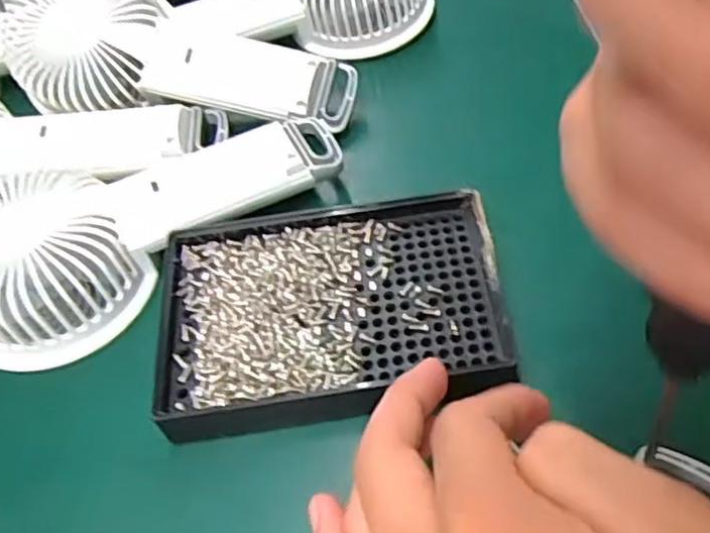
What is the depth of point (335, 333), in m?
0.27
